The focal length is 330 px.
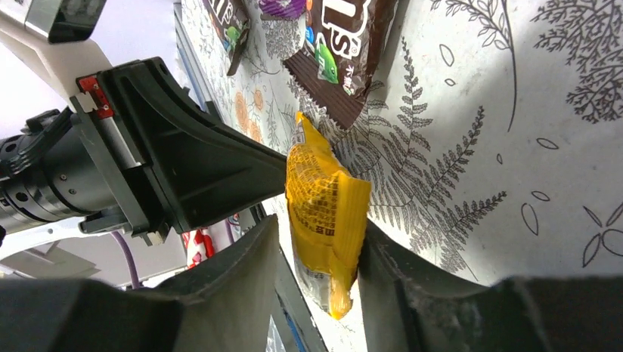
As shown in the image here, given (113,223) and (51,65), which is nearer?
(51,65)

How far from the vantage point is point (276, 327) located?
15.02 inches

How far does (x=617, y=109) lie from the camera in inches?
2.92

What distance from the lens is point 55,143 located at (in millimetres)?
177

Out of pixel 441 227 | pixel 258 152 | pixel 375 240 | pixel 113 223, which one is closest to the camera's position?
pixel 375 240

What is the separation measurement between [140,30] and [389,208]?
0.559 metres

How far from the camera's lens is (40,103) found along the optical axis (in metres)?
0.533

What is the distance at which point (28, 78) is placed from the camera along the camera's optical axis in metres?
0.499

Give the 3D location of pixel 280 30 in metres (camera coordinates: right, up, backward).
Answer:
(-0.020, 0.095, -0.215)

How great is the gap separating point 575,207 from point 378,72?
0.290 feet

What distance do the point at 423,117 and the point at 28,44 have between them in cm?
17.9

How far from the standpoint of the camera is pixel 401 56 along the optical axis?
128mm

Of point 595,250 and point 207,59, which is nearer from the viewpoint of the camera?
point 595,250

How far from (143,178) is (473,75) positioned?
0.174 meters

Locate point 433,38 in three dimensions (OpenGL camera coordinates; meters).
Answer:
(0.043, 0.048, -0.114)

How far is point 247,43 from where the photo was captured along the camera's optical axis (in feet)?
0.896

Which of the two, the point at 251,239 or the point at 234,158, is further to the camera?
the point at 234,158

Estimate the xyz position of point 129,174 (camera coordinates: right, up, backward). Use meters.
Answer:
(-0.100, 0.001, -0.180)

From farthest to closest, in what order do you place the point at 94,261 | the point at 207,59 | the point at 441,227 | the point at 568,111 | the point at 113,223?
the point at 94,261 > the point at 207,59 > the point at 113,223 > the point at 441,227 > the point at 568,111

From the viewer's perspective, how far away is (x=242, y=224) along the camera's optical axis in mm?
407

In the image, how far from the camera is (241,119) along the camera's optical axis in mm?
336

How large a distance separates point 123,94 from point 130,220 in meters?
0.070

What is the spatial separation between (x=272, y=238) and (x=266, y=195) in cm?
9.6
